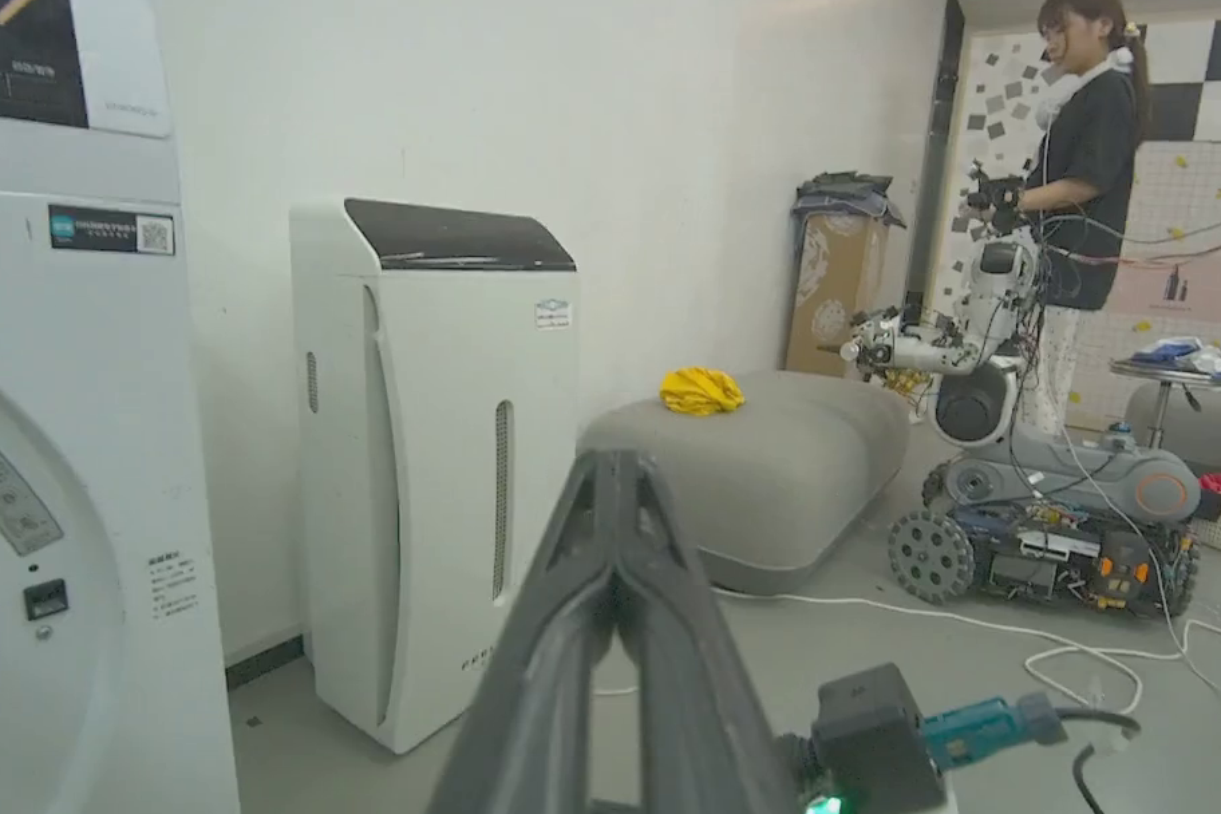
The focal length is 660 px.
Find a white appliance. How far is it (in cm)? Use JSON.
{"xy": [434, 287], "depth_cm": 81.6}
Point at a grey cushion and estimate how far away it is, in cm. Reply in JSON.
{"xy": [773, 467], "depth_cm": 134.2}
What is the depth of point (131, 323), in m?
0.404
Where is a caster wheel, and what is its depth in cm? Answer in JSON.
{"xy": [928, 537], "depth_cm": 144.8}
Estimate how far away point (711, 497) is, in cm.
140.6
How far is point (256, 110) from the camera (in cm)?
93.0
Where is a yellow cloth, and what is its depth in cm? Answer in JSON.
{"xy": [702, 390], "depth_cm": 156.6}
